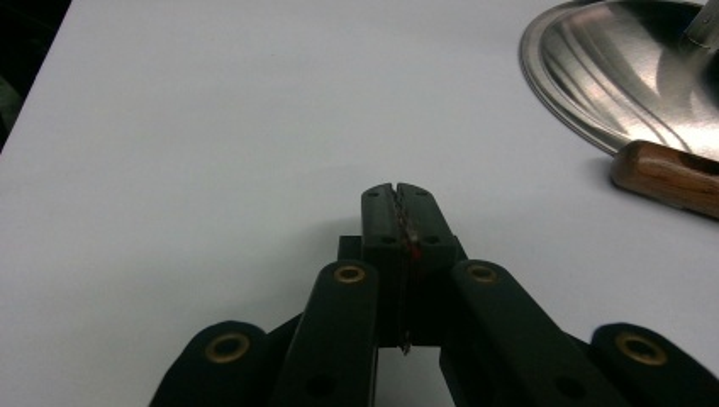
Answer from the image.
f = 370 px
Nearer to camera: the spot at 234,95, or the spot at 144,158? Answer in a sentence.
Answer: That's the spot at 144,158.
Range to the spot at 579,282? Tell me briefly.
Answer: Roughly 11.9 cm.
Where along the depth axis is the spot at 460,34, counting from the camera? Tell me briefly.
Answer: Roughly 20.2 cm.
